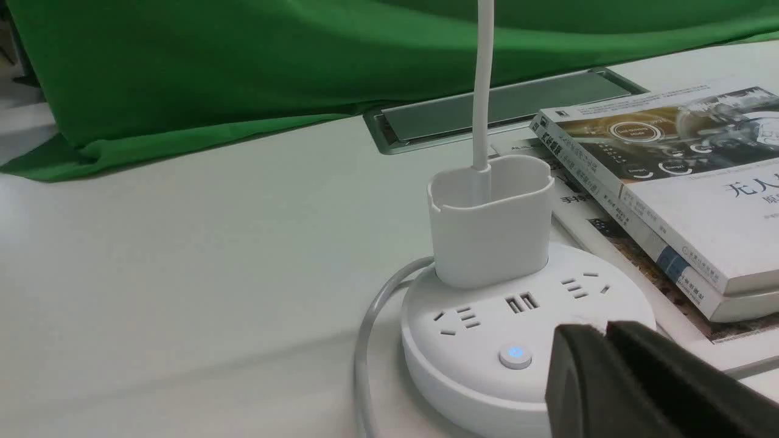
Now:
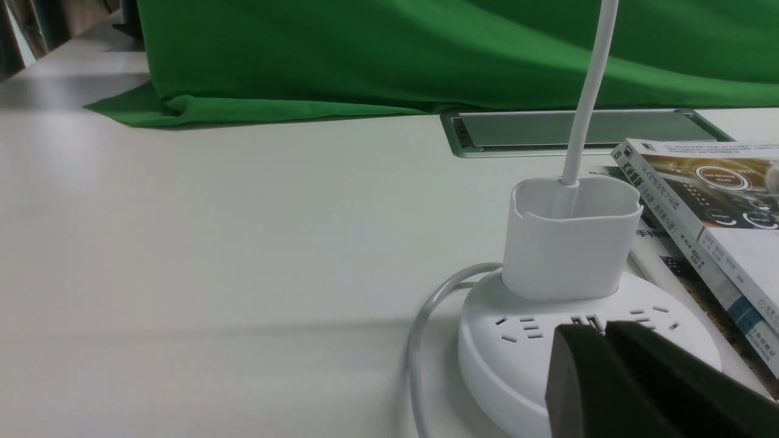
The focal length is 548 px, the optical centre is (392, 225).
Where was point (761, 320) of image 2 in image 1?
[686, 266]
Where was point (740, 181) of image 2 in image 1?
[653, 132]
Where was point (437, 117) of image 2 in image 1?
[360, 117]
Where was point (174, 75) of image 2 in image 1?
[82, 121]
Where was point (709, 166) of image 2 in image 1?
[623, 123]
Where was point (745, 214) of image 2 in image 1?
[660, 164]
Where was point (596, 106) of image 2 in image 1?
[513, 79]
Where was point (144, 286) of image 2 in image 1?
[78, 348]
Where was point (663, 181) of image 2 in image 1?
[579, 146]
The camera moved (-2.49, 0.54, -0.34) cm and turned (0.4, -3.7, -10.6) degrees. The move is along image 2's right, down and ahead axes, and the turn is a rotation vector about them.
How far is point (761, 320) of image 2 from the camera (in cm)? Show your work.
In image 1: (686, 266)
Lens distortion: small
Without the rotation = (686, 266) rotated by (-0.4, 3.7, 10.6) degrees = (720, 330)
Shift in x = 720 − 761 = -41 px
Pixels from centre = 720 − 392 = 328 px
Depth = (focal length × move right − pixels from centre × move ahead) ÷ shift = (548 × (-2.49) − 328 × (-0.34)) ÷ (-41) = (-1364.52 − (-111.52)) ÷ (-41) = -1253 ÷ (-41) = 30.6 cm
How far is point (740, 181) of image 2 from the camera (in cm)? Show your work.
In image 1: (653, 132)
Lens distortion: small
Without the rotation = (653, 132) rotated by (-0.4, 3.7, 10.6) degrees = (710, 187)
Shift in x = 710 − 740 = -30 px
Pixels from centre = 710 − 392 = 318 px
Depth = (focal length × move right − pixels from centre × move ahead) ÷ shift = (548 × (-2.49) − 318 × (-0.34)) ÷ (-30) = (-1364.52 − (-108.12)) ÷ (-30) = -1256.4 ÷ (-30) = 41.9 cm
